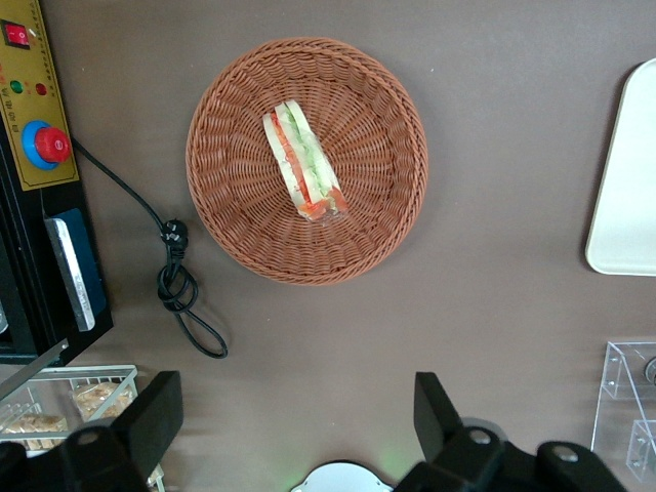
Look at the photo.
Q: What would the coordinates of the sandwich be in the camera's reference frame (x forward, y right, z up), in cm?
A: 43.7, -3.0, 9.8
